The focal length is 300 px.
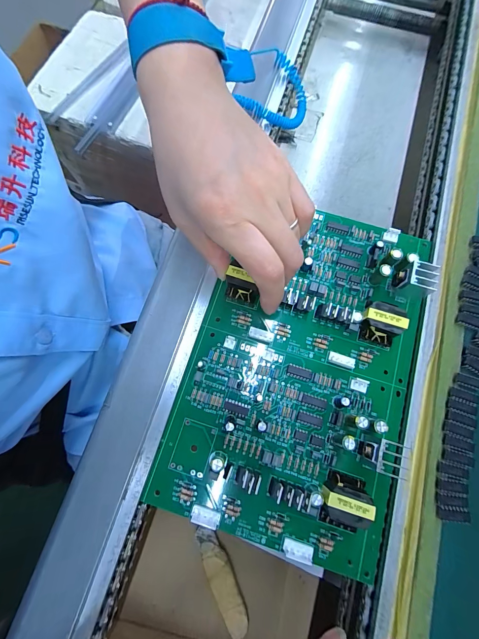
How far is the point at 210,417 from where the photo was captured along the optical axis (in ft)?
0.728

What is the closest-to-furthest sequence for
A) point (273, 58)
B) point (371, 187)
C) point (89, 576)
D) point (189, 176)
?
point (189, 176)
point (89, 576)
point (273, 58)
point (371, 187)

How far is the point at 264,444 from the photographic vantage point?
0.710 ft

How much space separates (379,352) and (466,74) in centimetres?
31.1

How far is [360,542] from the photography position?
0.660 ft

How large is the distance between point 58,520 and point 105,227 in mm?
290

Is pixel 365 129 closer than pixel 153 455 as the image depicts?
No

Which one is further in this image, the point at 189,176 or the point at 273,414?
the point at 273,414

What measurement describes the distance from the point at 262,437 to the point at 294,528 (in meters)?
0.061

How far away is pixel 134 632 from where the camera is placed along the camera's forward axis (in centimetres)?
26.0

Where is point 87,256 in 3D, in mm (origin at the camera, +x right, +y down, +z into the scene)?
(-108, -45, 214)

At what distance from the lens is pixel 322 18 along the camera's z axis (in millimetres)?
474

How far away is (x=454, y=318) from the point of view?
22.9 cm

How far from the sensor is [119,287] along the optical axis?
12.48 inches

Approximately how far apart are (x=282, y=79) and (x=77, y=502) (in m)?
0.408

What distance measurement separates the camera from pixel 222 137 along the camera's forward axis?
16.1 cm

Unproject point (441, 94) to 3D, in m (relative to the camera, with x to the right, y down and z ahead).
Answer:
(0.231, -0.257, 0.342)

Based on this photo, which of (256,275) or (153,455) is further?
(153,455)

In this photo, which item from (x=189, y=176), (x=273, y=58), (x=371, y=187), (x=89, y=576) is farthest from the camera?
(x=371, y=187)

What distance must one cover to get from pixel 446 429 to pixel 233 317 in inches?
6.66

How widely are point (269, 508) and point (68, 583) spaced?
134 mm

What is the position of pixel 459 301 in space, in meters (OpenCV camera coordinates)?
(0.169, -0.014, 0.231)

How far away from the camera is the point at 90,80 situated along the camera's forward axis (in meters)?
0.612
